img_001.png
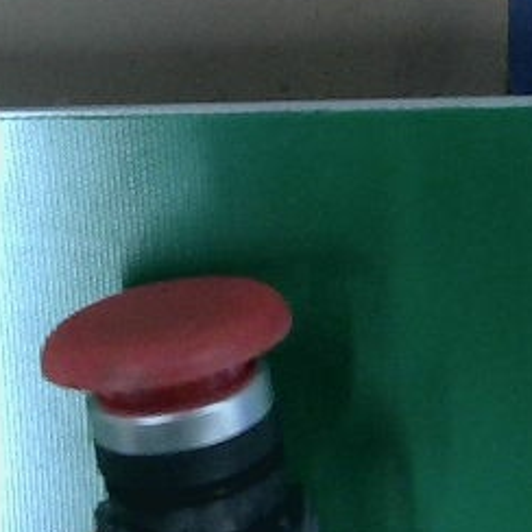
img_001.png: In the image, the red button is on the left.
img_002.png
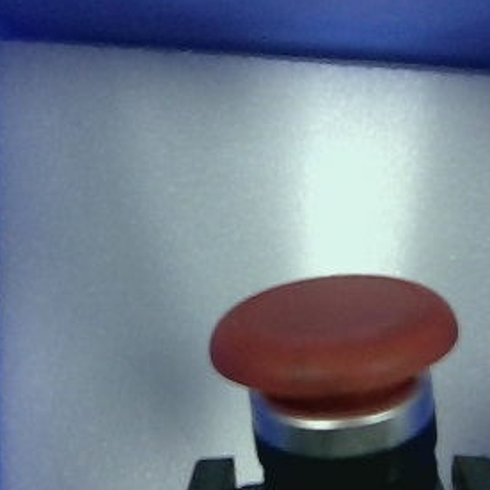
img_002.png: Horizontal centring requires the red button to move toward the left.
